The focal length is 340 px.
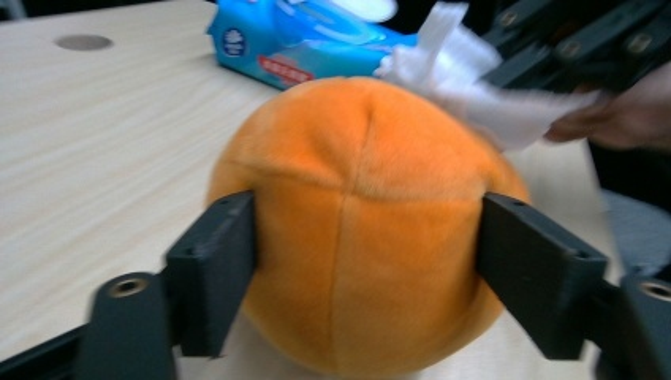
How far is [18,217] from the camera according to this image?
18.0cm

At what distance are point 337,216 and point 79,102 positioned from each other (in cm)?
28.8

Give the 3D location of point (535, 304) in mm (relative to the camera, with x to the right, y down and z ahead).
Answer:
(41, 24, 71)

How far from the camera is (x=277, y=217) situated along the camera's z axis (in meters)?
0.086

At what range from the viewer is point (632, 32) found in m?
0.130

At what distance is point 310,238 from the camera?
82 mm

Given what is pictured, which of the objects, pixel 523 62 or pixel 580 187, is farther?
pixel 580 187

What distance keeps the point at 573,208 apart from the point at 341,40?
0.795 ft

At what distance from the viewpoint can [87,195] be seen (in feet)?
0.653

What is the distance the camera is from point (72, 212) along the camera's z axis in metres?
0.188

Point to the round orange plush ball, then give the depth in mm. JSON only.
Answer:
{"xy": [364, 230], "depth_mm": 80}

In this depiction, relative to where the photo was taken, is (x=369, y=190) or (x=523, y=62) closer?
(x=369, y=190)

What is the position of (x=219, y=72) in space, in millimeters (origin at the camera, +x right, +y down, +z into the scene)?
(-121, -123, 356)

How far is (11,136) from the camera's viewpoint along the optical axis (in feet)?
0.743

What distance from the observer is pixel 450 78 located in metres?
0.116

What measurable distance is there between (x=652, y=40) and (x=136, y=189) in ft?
0.849

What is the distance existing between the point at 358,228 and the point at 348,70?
0.244 meters

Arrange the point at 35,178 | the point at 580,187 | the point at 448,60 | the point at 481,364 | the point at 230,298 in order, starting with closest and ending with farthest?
the point at 230,298 → the point at 448,60 → the point at 481,364 → the point at 35,178 → the point at 580,187
